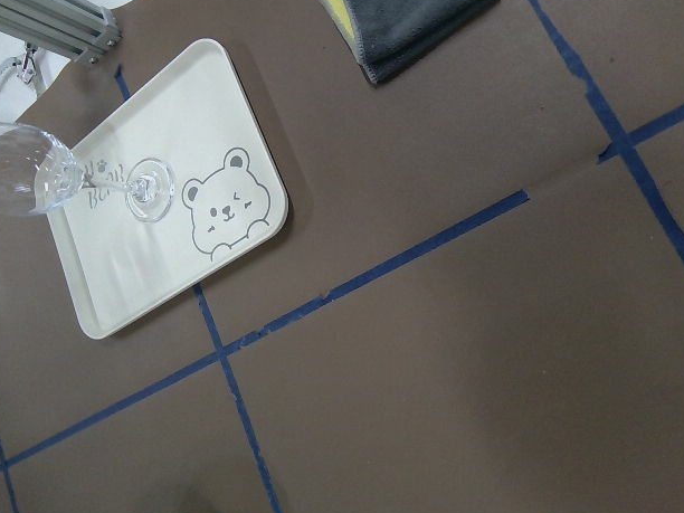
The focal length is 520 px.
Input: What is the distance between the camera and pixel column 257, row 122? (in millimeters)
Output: I'd say 502 mm.
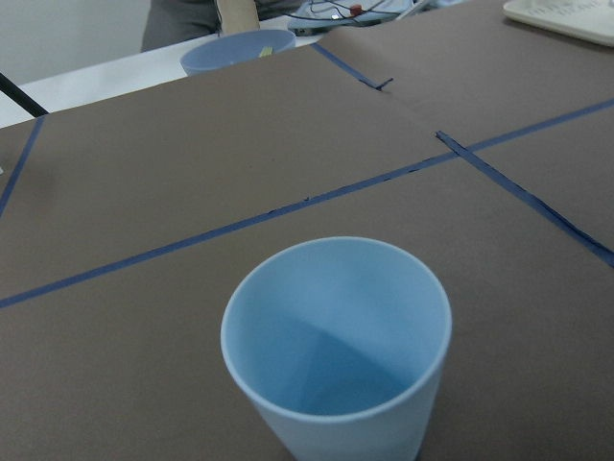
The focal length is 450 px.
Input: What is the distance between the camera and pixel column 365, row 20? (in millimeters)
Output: I'd say 1011 mm.
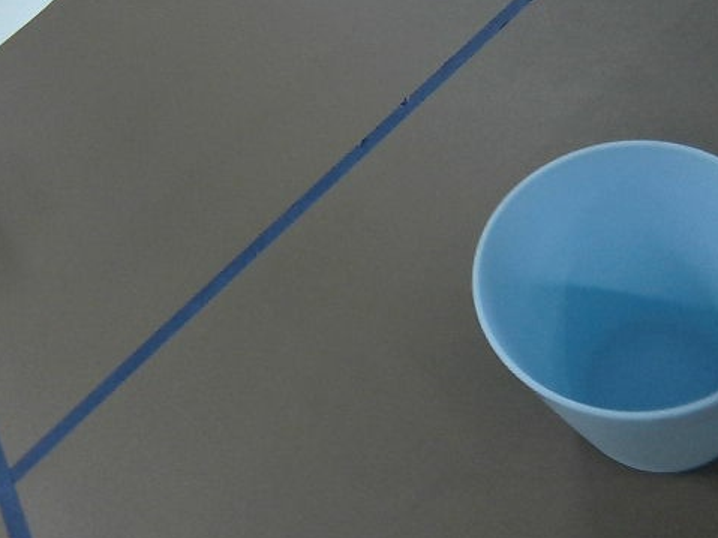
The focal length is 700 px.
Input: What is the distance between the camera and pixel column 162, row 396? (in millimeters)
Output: I'd say 327 mm.
